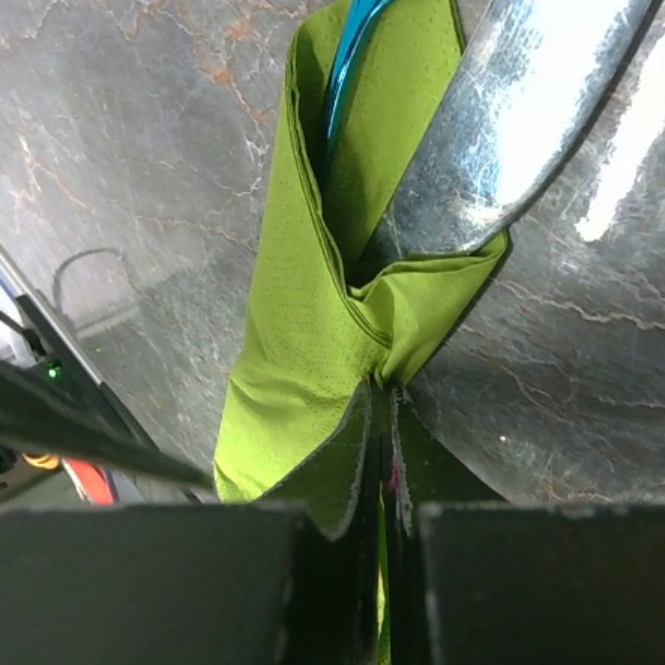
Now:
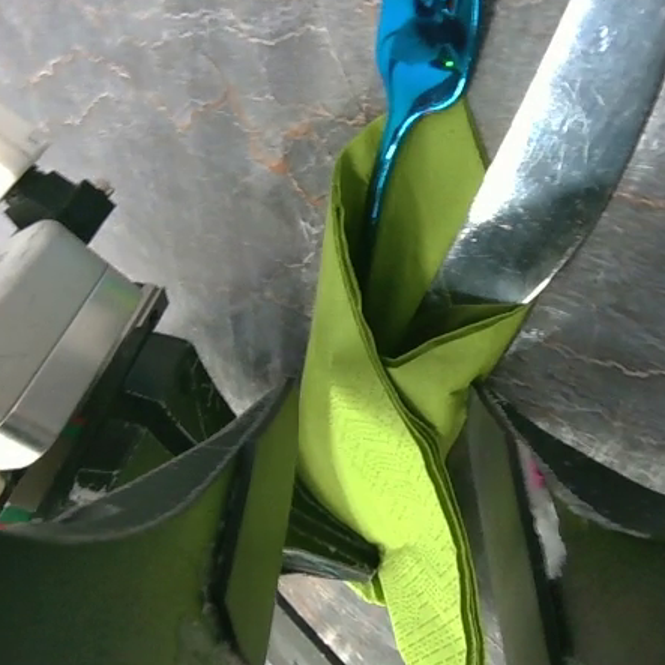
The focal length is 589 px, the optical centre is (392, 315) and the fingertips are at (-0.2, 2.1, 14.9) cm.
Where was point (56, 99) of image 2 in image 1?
[13, 10]
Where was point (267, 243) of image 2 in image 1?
[216, 168]
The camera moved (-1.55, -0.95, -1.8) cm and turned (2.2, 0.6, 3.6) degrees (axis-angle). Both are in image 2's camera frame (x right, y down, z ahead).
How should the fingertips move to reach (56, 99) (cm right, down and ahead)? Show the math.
In image 1: (13, 10)
Lens distortion: small
With the camera's turn undone = (13, 10) rotated by (-2.2, -0.6, -3.6) degrees = (-6, 60)
Shift in x = -6 − 56 = -62 px
Pixels from centre = -6 − 392 = -398 px
Depth = (focal length × move right − pixels from centre × move ahead) / shift = (589 × (-1.55) − (-398) × (-1.8)) / (-62) = (-912.95 − 716.4) / (-62) = -1629.35 / (-62) = 26.3 cm
Right of the camera ≈ -15.2 cm
Down from the camera ≈ -9.7 cm
From the fingertips = (right, down, depth) − fingertips = (-15.2, -9.7, 26.3) − (-0.2, 2.1, 14.9) = (-15.0, -11.8, 11.4) cm
Is that point where the fingertips would close? no
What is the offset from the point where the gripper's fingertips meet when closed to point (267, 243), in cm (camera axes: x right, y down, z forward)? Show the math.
In image 1: (216, 168)
Lens distortion: small
With the camera's turn undone = (216, 168) rotated by (-2.2, -0.6, -3.6) degrees = (203, 203)
Shift in x = 203 − 267 = -64 px
Pixels from centre = 203 − 392 = -189 px
Depth = (focal length × move right − pixels from centre × move ahead) / shift = (589 × (-1.55) − (-189) × (-1.8)) / (-64) = (-912.95 − 340.2) / (-64) = -1253.15 / (-64) = 19.6 cm
Right of the camera = (x − centre x) × depth / focal length = (267 − 392) × 19.6 / 589 = -4.2 cm
Down from the camera = (y − centre y) × depth / focal length = (243 − 315) × 19.6 / 589 = -2.4 cm
From the fingertips = (right, down, depth) − fingertips = (-4.2, -2.4, 19.6) − (-0.2, 2.1, 14.9) = (-4.0, -4.5, 4.7) cm
Is that point where the fingertips would close? no
